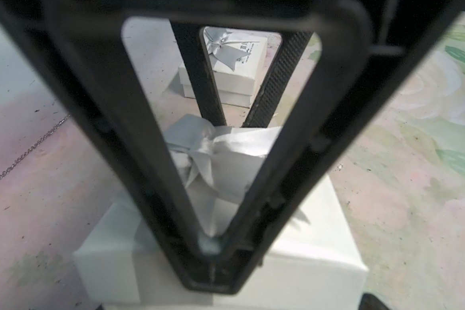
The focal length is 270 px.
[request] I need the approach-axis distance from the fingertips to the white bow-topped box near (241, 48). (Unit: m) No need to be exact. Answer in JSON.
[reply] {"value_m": 0.21}
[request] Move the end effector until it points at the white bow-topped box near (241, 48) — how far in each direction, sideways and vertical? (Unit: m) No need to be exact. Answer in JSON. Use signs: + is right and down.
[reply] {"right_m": 0.00, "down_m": -0.05}
